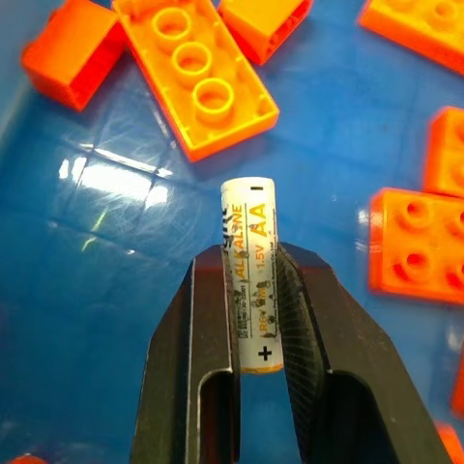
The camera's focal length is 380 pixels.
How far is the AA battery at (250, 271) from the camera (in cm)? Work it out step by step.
True span ≈ 4.9 cm
Edge pixels: (247, 177), (255, 372)
Apparent span = √((255 - 247)² + (372 - 177)²) = 195 px
Depth = focal length · true span / apparent span = 380 · 4.9 / 195 = 9.5 cm
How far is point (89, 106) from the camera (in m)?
0.13
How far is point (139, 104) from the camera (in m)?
0.13
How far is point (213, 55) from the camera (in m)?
0.13
